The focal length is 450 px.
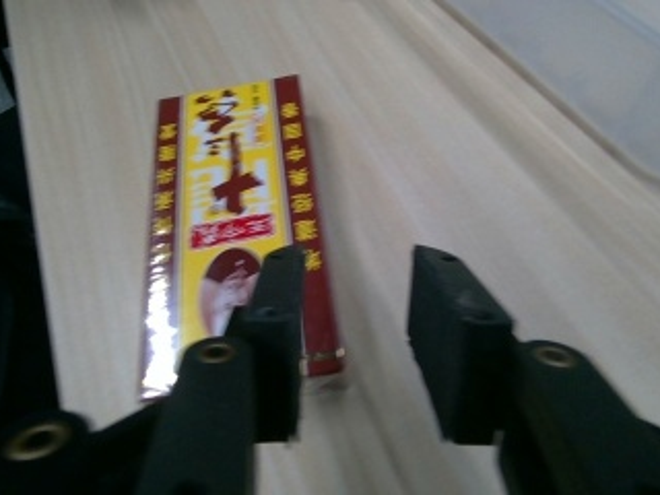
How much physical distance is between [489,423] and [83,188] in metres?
0.184

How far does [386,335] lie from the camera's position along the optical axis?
15.0 cm

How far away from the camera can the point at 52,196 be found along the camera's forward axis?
189 millimetres

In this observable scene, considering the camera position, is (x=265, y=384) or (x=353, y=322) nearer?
(x=265, y=384)

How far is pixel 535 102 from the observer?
193 millimetres

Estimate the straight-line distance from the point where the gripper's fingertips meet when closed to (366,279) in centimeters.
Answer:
4.8

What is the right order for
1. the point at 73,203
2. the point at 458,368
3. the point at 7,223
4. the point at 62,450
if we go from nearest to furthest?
the point at 62,450
the point at 458,368
the point at 73,203
the point at 7,223

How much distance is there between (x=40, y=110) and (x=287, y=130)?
140 mm

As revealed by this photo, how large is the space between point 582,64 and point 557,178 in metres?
0.041

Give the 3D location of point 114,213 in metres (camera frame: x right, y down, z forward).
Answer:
(-0.089, -0.014, 0.182)

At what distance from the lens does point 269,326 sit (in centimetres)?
7.3

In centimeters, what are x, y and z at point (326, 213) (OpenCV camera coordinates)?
(-0.1, -1.3, 17.4)

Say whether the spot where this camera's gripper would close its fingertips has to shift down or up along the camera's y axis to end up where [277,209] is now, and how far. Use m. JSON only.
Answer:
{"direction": "up", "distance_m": 0.019}

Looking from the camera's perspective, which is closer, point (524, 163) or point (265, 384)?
point (265, 384)

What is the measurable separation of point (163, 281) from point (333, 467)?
0.076m

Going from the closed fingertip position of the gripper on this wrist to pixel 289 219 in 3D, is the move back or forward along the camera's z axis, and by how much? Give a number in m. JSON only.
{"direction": "forward", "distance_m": 0.031}

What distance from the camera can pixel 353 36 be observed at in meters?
0.223

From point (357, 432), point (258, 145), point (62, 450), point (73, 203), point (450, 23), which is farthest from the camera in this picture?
point (450, 23)

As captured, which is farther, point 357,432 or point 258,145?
point 258,145

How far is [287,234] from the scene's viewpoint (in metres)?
0.141

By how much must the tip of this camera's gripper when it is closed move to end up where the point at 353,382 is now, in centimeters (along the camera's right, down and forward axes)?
(0.3, 3.6, 3.0)

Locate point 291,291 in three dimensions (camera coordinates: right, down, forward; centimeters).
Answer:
(-0.7, 0.8, 8.2)

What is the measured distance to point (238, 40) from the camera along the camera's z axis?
0.752ft

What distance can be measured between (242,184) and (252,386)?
100 millimetres

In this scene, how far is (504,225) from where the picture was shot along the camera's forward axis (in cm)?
16.6

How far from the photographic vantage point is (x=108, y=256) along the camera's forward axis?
0.564 ft

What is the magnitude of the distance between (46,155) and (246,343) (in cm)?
18.4
